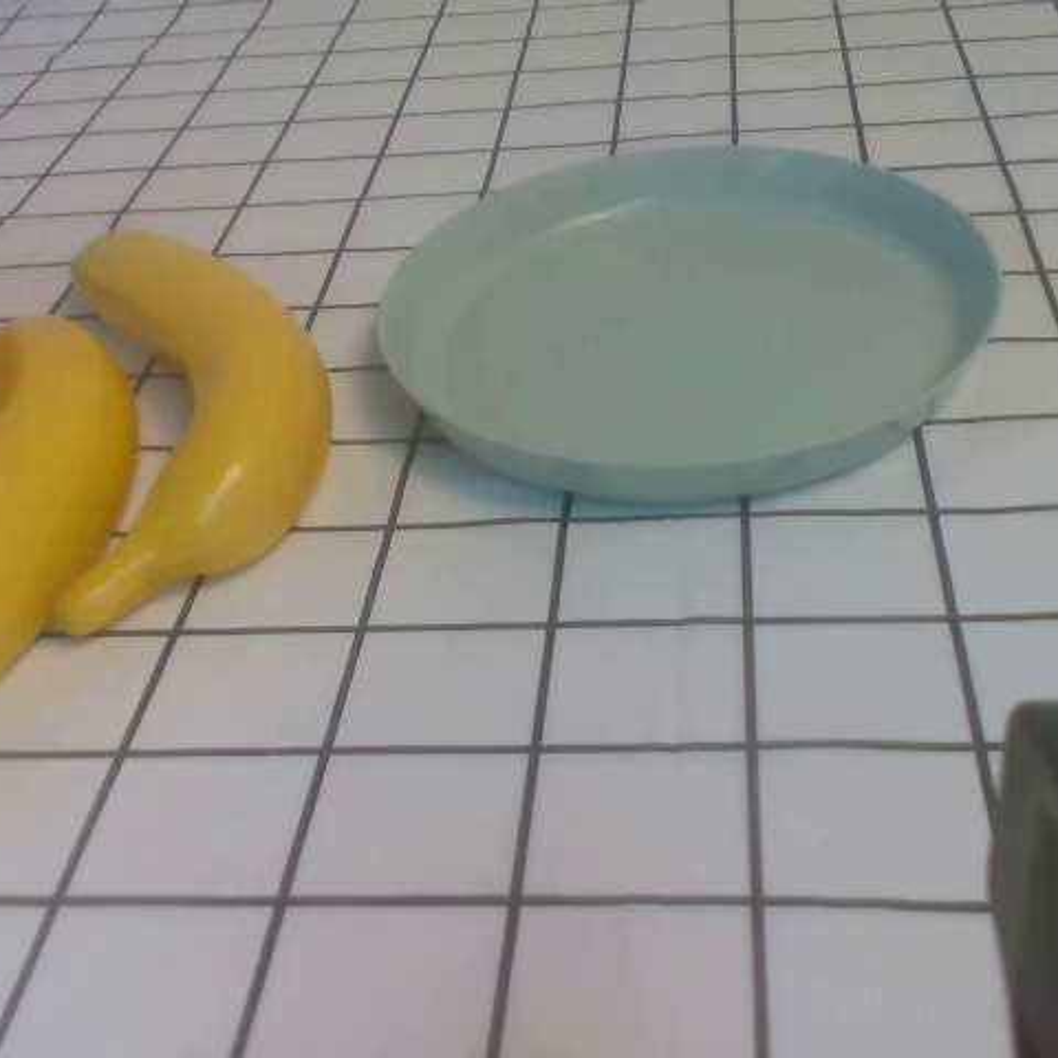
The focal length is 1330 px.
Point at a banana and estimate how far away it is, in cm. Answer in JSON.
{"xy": [234, 486], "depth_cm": 37.2}
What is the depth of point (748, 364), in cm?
44.3
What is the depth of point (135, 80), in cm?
73.8
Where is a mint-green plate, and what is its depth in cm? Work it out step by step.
Position in the image: (719, 320)
Opposite edges: (385, 348), (996, 301)
Size in the image = √((996 - 385)² + (348 - 301)²) = 613 px
True size ≈ 19.9 cm
Distance = focal length × true size / size in the image = 1330 × 19.9 / 613 = 43.2 cm
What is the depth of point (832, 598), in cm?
35.4
